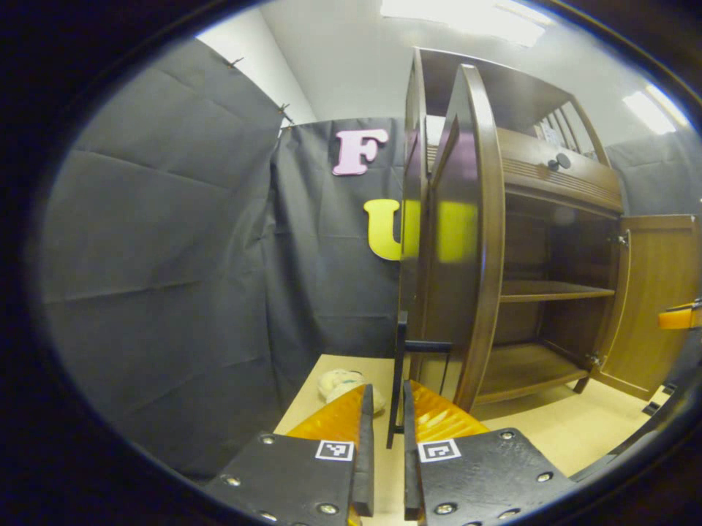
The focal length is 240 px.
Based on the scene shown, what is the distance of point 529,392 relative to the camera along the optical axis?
403 millimetres

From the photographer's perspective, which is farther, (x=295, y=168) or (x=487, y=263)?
(x=295, y=168)

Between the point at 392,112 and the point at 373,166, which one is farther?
the point at 392,112

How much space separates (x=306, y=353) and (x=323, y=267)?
0.56m

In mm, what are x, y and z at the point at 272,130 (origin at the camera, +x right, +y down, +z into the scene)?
(-536, -961, 1221)

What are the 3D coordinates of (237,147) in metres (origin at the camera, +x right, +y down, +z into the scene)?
(-0.597, -0.655, 0.951)

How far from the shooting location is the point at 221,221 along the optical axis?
36.40 inches

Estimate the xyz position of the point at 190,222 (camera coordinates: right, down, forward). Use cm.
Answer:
(-63.9, -18.0, 75.1)

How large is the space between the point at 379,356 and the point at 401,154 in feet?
4.26

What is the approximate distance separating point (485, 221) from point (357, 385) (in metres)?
0.63

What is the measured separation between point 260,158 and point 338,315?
109.9 centimetres

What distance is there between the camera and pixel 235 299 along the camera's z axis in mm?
991

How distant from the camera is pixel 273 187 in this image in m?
1.28

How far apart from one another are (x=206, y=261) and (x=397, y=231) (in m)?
0.92

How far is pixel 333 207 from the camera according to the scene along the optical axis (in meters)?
1.24

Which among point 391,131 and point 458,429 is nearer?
point 458,429

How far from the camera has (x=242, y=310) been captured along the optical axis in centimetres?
101.9

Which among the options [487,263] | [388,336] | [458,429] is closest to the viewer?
[458,429]

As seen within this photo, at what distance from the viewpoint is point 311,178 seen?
1.28m

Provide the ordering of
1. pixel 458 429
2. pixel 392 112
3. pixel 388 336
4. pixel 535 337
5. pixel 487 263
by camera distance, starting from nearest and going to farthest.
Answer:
pixel 458 429
pixel 487 263
pixel 535 337
pixel 388 336
pixel 392 112

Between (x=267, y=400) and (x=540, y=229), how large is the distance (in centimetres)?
162.7

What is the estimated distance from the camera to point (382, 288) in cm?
117.7

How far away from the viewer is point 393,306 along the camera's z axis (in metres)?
1.16
